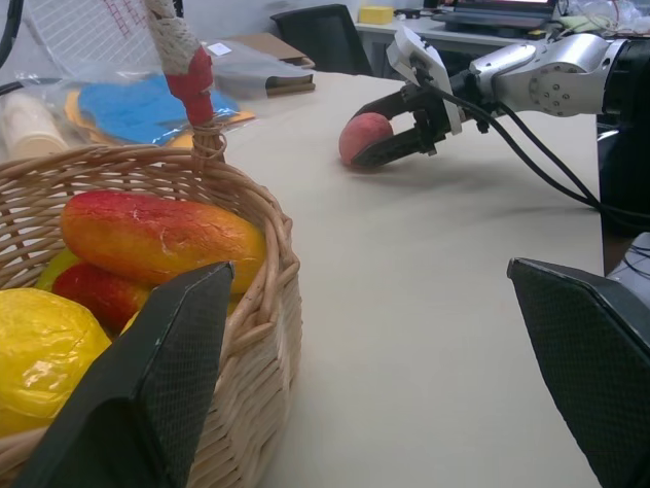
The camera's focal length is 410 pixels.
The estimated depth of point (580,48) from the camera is 13.6 in.
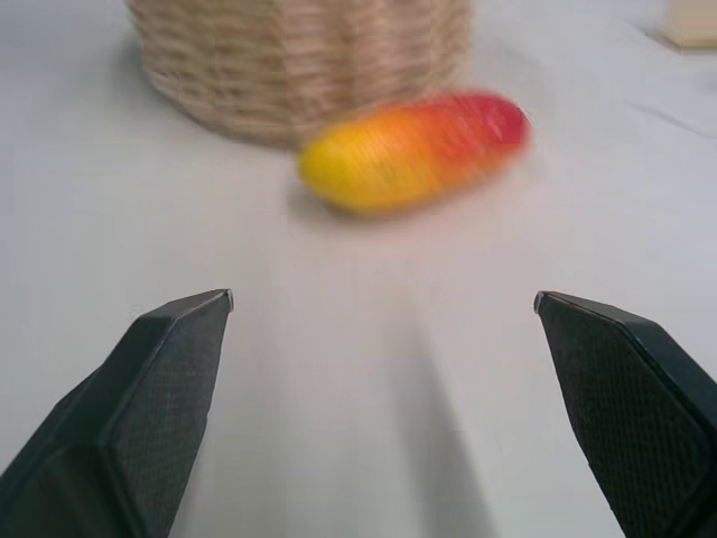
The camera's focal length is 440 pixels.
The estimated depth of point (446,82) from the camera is 10.3 in.
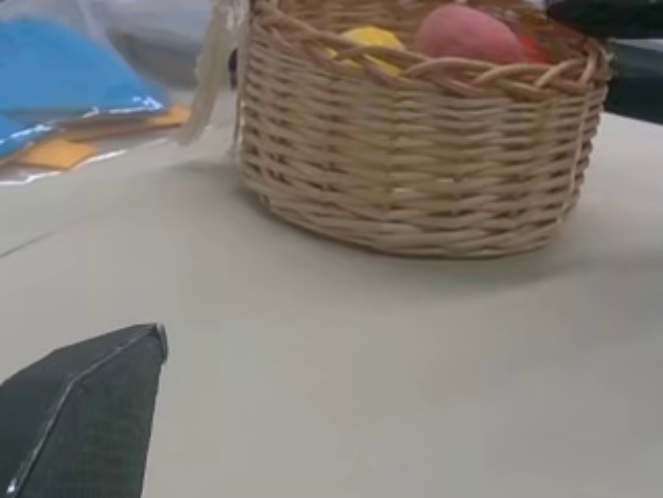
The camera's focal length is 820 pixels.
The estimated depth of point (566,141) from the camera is 16.3 in.
